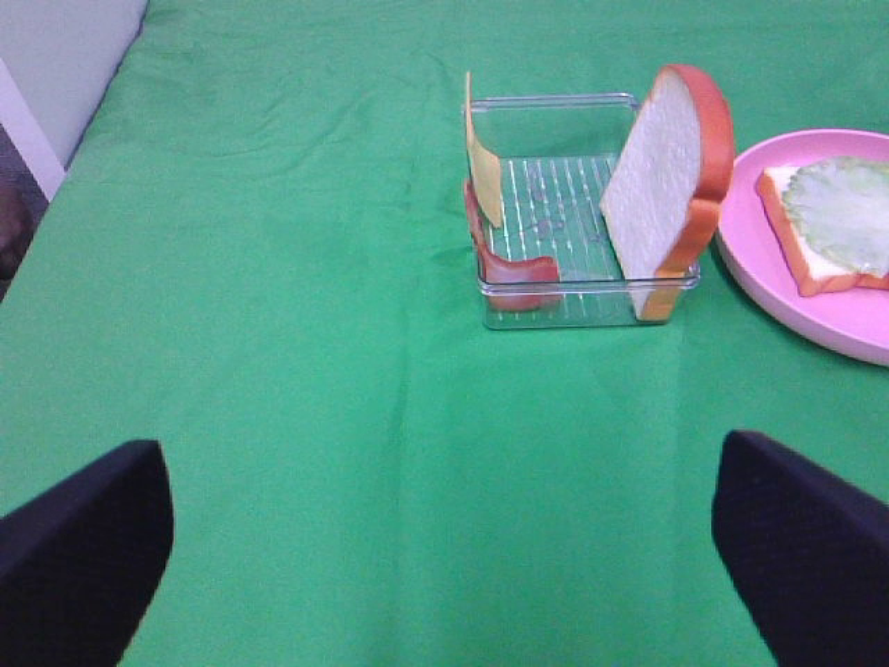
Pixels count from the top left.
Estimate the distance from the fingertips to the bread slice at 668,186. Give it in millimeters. About 324mm from the bread slice at 668,186.
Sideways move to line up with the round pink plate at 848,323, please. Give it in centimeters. I'd say 26.3cm right.
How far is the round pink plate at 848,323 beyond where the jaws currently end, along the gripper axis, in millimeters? 302mm along the approach axis.
